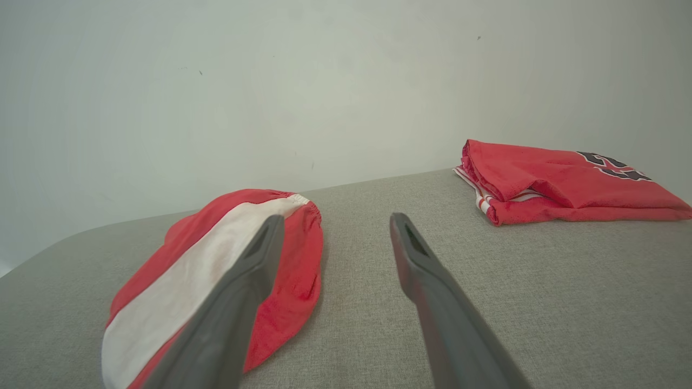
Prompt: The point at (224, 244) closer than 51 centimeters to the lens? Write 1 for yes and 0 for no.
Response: 1

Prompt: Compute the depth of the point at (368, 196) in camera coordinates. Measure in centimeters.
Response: 40.5 centimeters

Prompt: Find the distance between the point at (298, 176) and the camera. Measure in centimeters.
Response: 64.7 centimeters

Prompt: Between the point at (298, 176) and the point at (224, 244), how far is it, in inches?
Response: 17.9 inches

